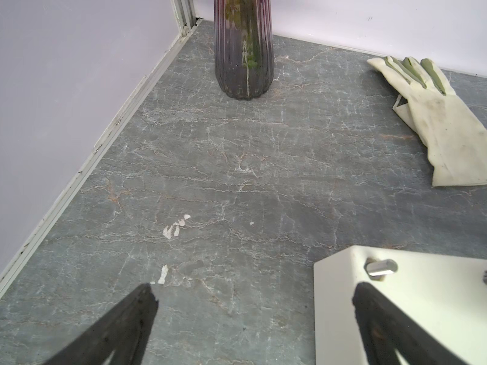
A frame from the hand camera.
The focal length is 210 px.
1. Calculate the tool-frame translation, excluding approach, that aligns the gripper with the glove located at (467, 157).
Right: 32.1 centimeters; down: 2.1 centimeters.
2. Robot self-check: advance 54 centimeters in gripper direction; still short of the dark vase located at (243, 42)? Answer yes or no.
No.
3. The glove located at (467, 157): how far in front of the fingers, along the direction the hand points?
Around 22.1 centimeters.
